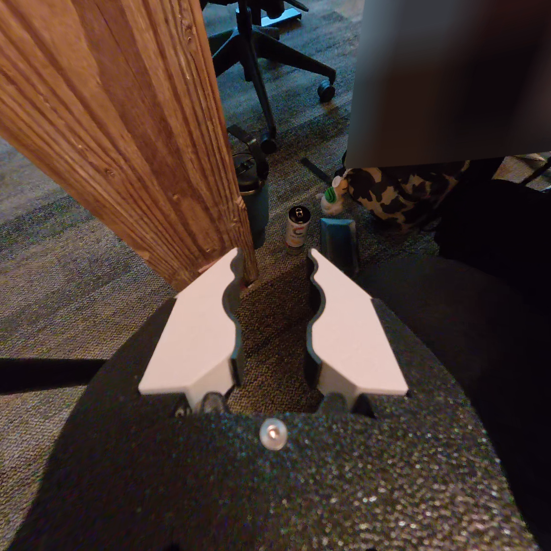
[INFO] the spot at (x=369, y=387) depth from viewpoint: 6.3 cm.
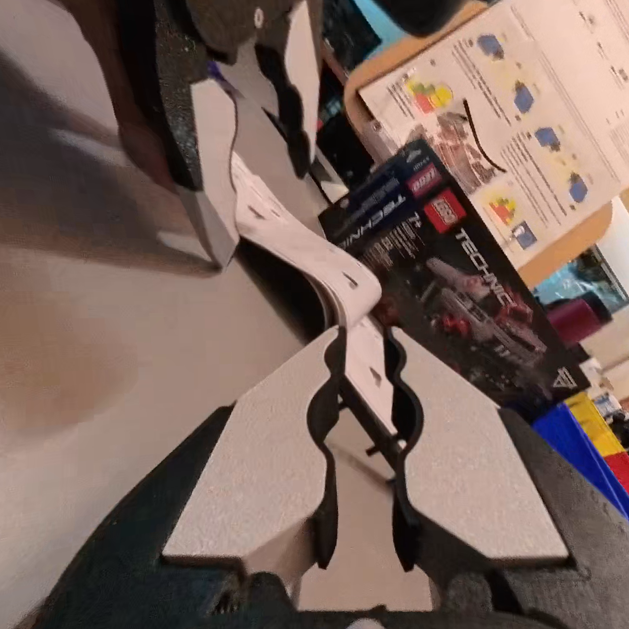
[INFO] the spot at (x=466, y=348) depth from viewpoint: 40.4 cm.
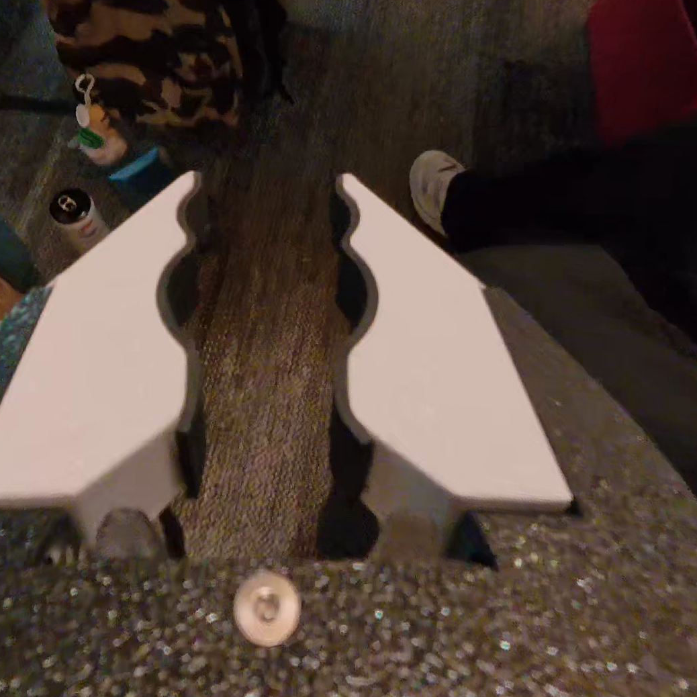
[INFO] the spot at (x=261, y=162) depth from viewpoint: 85.8 cm.
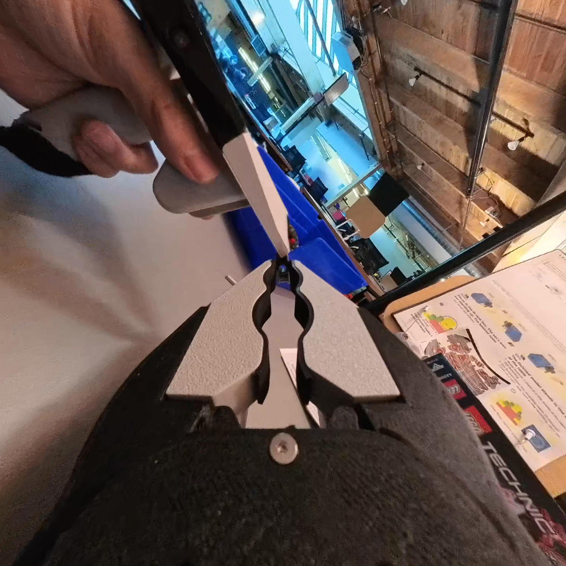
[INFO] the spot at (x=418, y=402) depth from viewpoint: 6.2 cm.
